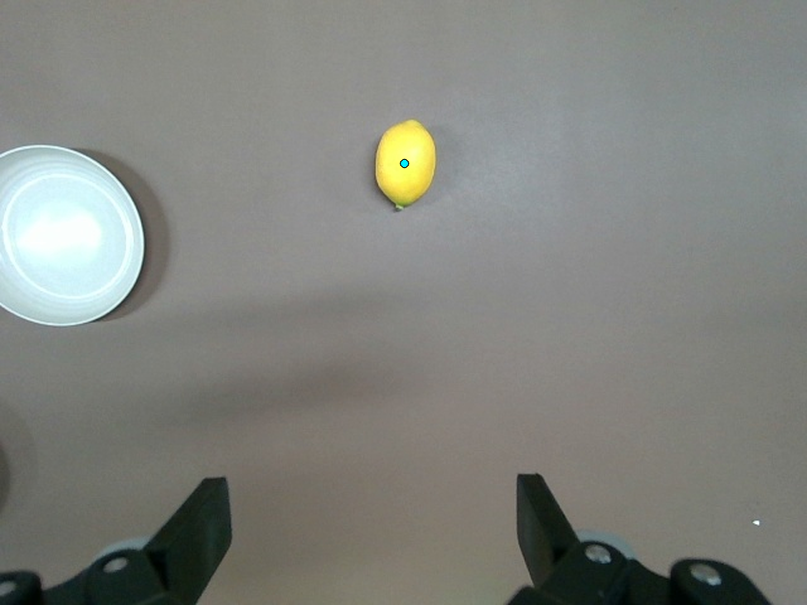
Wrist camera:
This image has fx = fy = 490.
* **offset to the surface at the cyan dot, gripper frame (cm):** 1.2 to the right, then 16.5 up, then 36.2 forward
